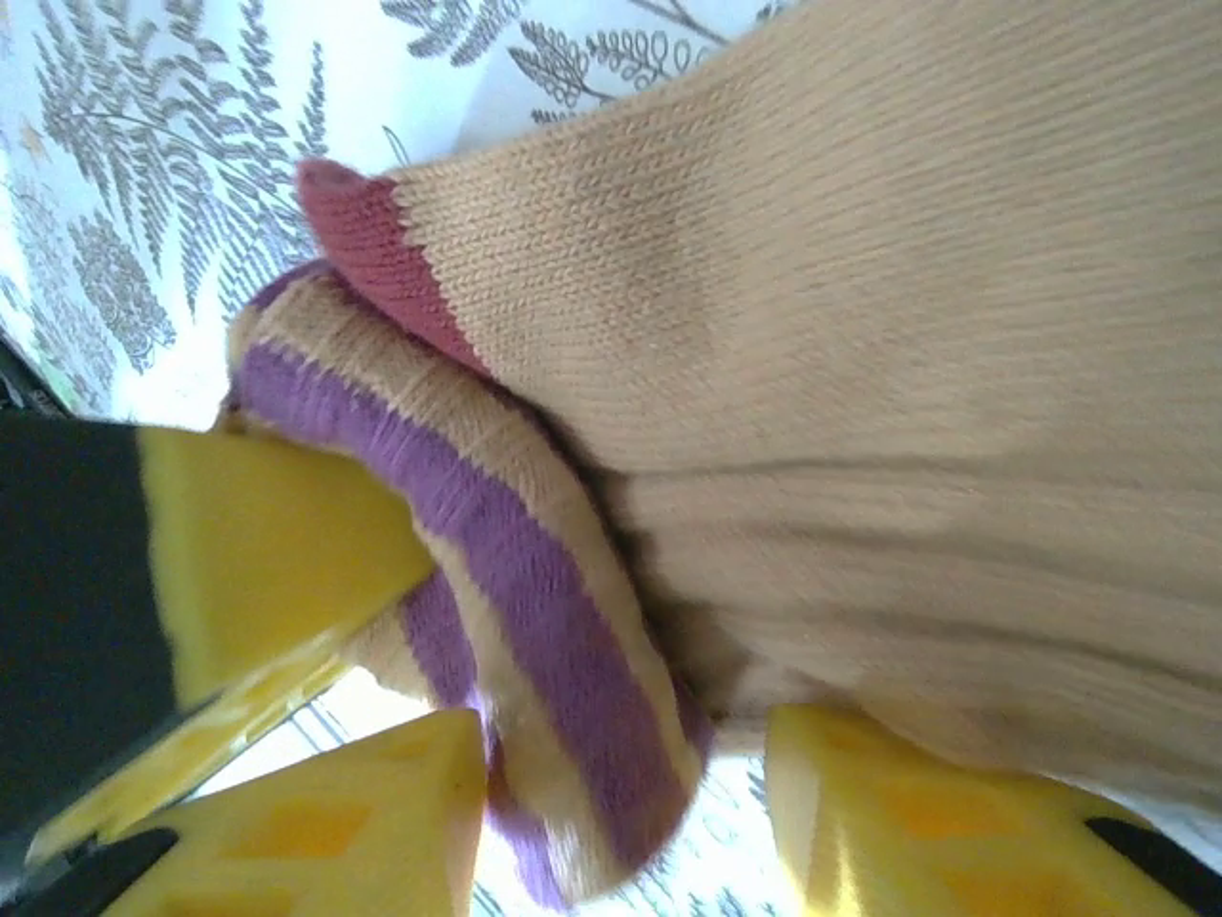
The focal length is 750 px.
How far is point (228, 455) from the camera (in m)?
0.095
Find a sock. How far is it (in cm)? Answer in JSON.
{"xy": [524, 629], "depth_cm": 8.9}
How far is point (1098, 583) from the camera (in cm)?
7.1
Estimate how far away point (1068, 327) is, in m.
0.062
